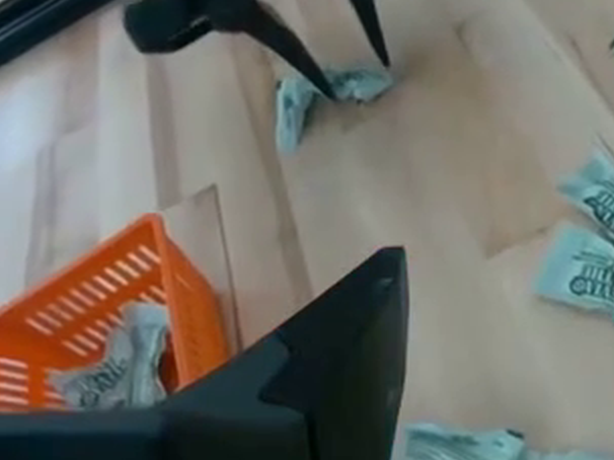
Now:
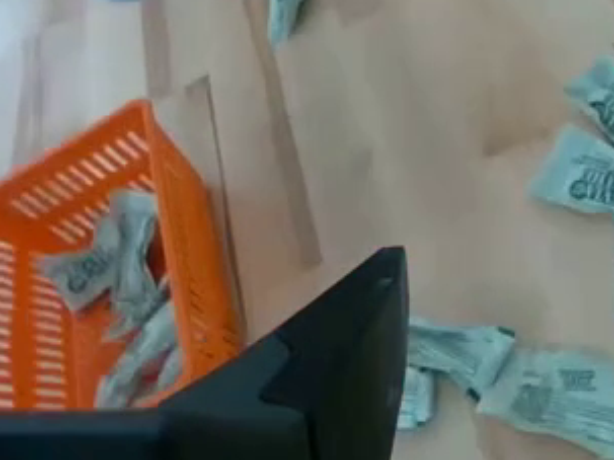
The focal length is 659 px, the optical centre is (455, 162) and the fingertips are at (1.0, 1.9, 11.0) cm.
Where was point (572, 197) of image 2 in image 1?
[572, 294]
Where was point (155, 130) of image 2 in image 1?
[165, 242]
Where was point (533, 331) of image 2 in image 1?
[543, 432]
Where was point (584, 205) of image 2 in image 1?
[584, 301]
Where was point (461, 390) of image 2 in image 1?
out of view
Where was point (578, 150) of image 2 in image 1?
[576, 247]
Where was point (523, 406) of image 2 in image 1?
out of view
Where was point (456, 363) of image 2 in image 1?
out of view
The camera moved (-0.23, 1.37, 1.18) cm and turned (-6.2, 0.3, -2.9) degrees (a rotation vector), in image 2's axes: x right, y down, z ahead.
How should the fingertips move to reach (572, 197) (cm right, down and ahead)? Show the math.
In image 1: (572, 294)
Lens distortion: small
Without the rotation = (572, 294) rotated by (6.2, -0.3, 2.9) degrees = (562, 227)
Shift in y = 227 − 197 = 30 px
Pixels from centre = 227 − 162 = 65 px
Depth = (focal length × move down − pixels from centre × move ahead) ÷ shift = (659 × 1.37 − 65 × 1.18) ÷ 30 = (902.83 − 76.7) ÷ 30 = 826.13 ÷ 30 = 27.5 cm
Right of the camera = (x − centre x) × depth ÷ focal length = (572 − 455) × 27.5 ÷ 659 = 4.9 cm
Down from the camera = (y − centre y) × depth ÷ focal length = (197 − 162) × 27.5 ÷ 659 = 1.5 cm
Offset = (right, down, depth) − fingertips = (4.9, 1.5, 27.5) − (1.0, 1.9, 11.0) = (3.9, -0.4, 16.5) cm
Is that point where the fingertips would close? no
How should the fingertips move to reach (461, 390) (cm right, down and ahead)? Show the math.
In image 1: out of view, so can't triangulate
Depth by eye ≈ 25.5 cm
Right of the camera = (x − centre x) × depth ÷ focal length = (461 − 455) × 25.5 ÷ 659 = 0.2 cm
Down from the camera = (y − centre y) × depth ÷ focal length = (390 − 162) × 25.5 ÷ 659 = 8.8 cm
Offset = (right, down, depth) − fingertips = (0.2, 8.8, 25.5) − (1.0, 1.9, 11.0) = (-0.8, 6.9, 14.5) cm
Is that point where the fingertips would close? no
